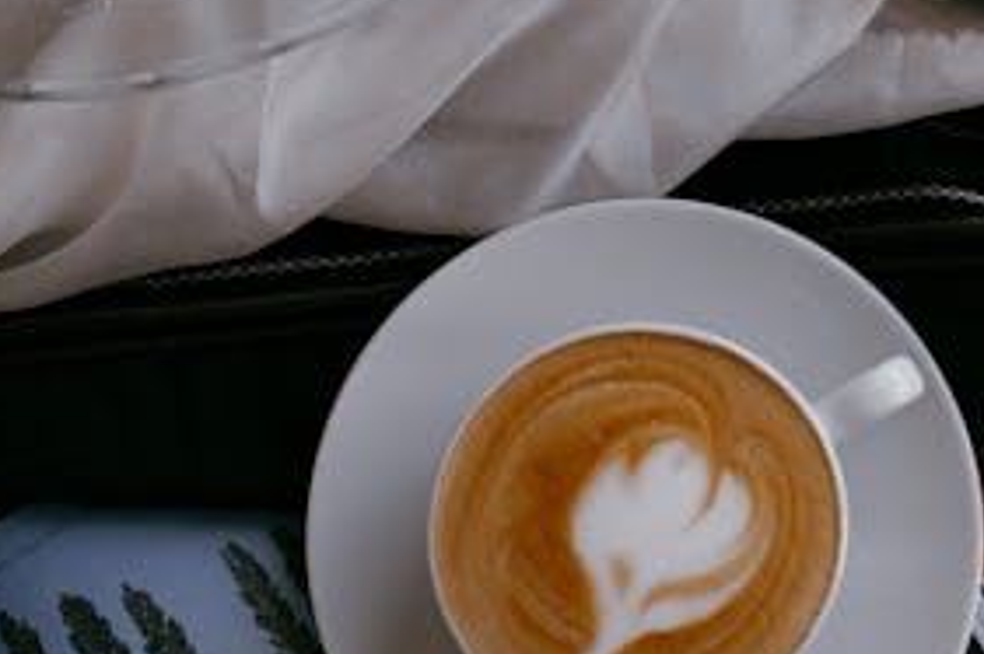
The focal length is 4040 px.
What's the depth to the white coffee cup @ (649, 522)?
About 87.2 cm.
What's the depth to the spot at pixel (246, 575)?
About 91.2 cm.
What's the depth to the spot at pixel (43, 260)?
About 91.2 cm.
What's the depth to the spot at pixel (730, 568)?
About 87.2 cm.
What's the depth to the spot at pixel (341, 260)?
About 92.6 cm.
